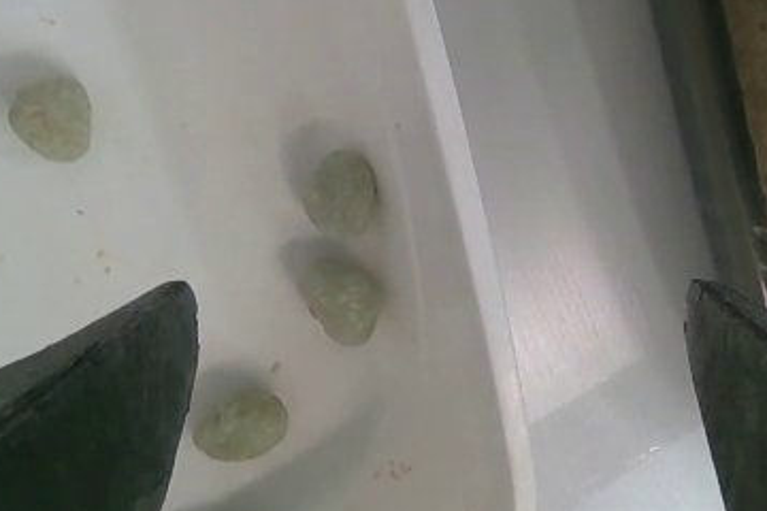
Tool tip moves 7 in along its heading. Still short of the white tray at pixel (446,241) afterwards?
No.

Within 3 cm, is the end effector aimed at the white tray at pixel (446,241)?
No.

